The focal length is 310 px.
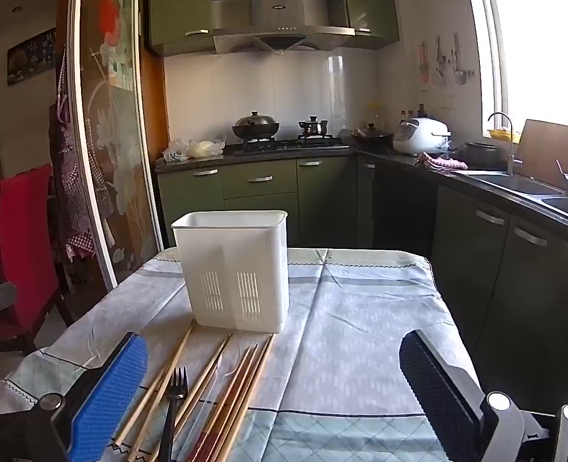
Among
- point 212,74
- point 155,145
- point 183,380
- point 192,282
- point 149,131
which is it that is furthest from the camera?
point 212,74

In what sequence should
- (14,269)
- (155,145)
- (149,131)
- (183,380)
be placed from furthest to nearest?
1. (155,145)
2. (149,131)
3. (14,269)
4. (183,380)

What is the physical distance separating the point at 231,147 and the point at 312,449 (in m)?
2.14

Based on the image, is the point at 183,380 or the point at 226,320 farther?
the point at 226,320

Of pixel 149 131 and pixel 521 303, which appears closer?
pixel 521 303

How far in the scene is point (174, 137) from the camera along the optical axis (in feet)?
7.27

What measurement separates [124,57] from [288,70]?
1.29 metres

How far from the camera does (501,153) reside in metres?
1.23

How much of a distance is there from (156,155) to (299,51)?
4.431ft

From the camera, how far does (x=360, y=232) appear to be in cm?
203.9

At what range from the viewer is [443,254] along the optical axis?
1121 millimetres

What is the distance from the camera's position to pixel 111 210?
1.12 meters

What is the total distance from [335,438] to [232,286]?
0.23 meters

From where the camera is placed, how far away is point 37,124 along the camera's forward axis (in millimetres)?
1956

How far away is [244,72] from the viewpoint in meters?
2.15

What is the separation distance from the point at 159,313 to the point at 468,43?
77.01 inches

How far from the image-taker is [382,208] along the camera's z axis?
1.65m

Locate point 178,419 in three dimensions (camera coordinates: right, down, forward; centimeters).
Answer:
(-10.9, 19.5, 26.6)

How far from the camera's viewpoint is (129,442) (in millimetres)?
233

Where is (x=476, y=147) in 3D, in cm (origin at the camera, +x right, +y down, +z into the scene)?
(96.9, -43.4, 130.7)

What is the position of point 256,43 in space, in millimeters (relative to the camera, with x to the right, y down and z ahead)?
(-175, -1316, 1879)

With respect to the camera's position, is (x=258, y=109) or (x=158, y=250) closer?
(x=158, y=250)

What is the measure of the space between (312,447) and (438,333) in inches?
9.36
